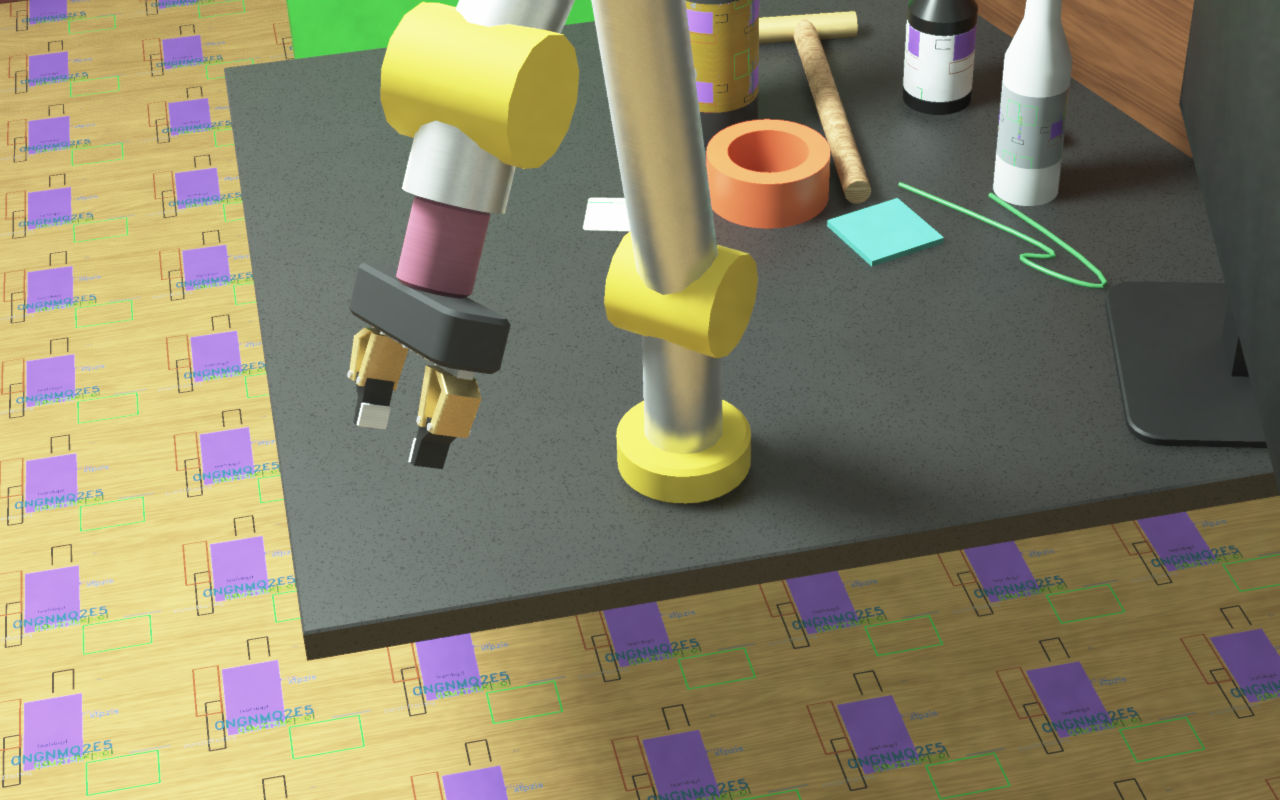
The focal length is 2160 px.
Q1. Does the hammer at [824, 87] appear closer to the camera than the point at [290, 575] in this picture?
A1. yes

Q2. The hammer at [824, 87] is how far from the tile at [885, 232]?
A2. 0.24 m

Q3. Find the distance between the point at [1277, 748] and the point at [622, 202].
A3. 1.02 m

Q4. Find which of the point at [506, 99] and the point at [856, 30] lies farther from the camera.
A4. the point at [856, 30]

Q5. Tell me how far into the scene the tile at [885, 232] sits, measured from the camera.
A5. 1.96 m

